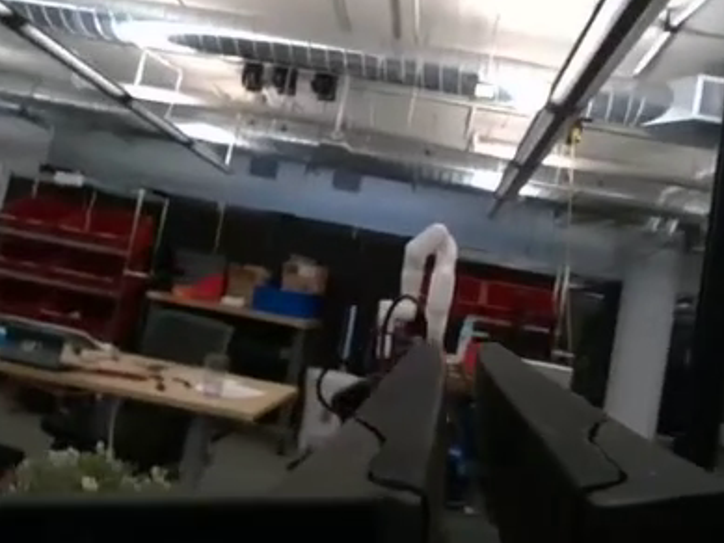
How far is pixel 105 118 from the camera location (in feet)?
17.010

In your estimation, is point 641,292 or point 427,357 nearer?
point 427,357

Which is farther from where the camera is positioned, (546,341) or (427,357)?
(546,341)

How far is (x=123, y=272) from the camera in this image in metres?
4.749

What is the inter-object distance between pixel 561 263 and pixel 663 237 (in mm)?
952

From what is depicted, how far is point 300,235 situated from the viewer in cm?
509.5

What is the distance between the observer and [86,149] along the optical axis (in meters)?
5.216

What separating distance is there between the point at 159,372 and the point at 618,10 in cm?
224.9

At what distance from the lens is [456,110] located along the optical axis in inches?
180.76

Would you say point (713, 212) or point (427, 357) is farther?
point (713, 212)

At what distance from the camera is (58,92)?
4.874m

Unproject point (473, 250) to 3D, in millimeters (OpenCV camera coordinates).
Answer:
(971, -184, 5157)

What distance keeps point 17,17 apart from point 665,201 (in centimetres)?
501.0

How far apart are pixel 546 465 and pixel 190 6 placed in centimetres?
442.0

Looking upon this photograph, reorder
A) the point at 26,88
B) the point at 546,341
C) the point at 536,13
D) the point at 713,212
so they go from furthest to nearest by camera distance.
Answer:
1. the point at 26,88
2. the point at 546,341
3. the point at 536,13
4. the point at 713,212

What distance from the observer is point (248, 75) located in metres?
4.654

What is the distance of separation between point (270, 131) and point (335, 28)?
1352 millimetres

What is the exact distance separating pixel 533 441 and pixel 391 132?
495.4cm

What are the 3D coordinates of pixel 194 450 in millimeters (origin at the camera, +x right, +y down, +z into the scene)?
(-681, 737, 2518)

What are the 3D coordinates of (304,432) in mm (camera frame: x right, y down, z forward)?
(-420, 1195, 4510)

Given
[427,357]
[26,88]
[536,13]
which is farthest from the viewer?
[26,88]

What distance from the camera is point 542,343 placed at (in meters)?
4.460

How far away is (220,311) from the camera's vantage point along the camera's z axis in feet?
15.099
